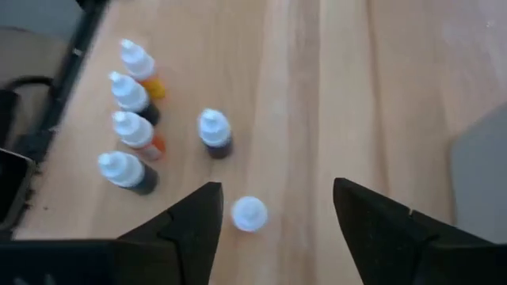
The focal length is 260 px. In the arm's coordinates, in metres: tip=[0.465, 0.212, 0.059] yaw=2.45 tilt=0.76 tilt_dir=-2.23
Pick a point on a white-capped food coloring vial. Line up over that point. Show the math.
White-capped food coloring vial: pixel (249, 214)
Spot straight below the gripper: (274, 209)
Gap right in the image ≈ -0.014 m
Gap up in the image ≈ -0.009 m
Image right, in the arm's axes = (cos(yaw), sin(yaw)) = (cos(2.45), sin(2.45)) = (-0.770, 0.638)
Image up, in the arm's axes = (-sin(yaw), cos(yaw)) = (-0.638, -0.770)
Move = gap right × image right + gap up × image up = -0.014 × (-0.770, 0.638) + (-0.009) × (-0.638, -0.770) = (0.017, -0.002) m
Target = tip + move = (0.465, 0.212) + (0.017, -0.002) = (0.482, 0.210) m
Distance to move = √(0.017² + (-0.002)²) = 0.017 m
Lined up before the move (within 0.02 m)? 0.017 < 0.02, so yes
